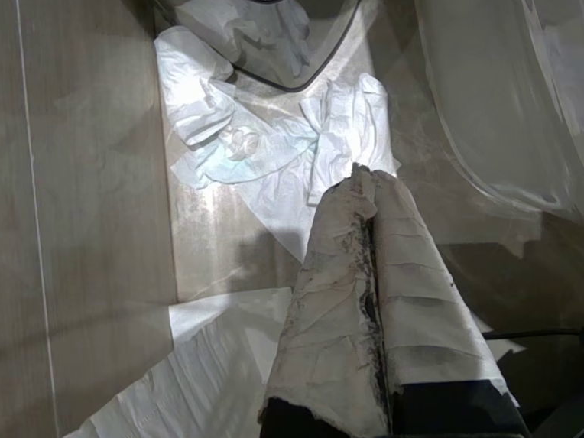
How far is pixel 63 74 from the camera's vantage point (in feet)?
1.33

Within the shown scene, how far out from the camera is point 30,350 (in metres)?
0.33

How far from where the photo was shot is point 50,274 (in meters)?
0.36

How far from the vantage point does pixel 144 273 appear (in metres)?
0.53

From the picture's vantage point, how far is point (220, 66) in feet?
1.94

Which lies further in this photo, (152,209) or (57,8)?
(152,209)

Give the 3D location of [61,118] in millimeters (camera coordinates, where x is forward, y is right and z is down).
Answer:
(396, -179, -78)

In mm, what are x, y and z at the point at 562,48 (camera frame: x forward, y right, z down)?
(215, 121, -76)

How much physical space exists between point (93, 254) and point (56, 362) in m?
0.10

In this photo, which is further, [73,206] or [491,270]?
[491,270]

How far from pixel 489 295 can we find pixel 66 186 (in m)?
0.47

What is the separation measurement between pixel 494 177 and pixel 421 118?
114 millimetres

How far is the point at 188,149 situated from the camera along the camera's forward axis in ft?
2.00

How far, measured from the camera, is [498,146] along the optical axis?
57.0 cm

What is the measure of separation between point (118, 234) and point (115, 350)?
0.11 meters

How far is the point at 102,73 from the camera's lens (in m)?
0.47

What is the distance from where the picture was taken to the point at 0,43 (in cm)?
33.0

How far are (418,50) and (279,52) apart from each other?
0.556ft

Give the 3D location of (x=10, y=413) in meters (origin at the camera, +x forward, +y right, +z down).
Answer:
(0.305, -0.169, 0.117)

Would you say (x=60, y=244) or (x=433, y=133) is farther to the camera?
(x=433, y=133)
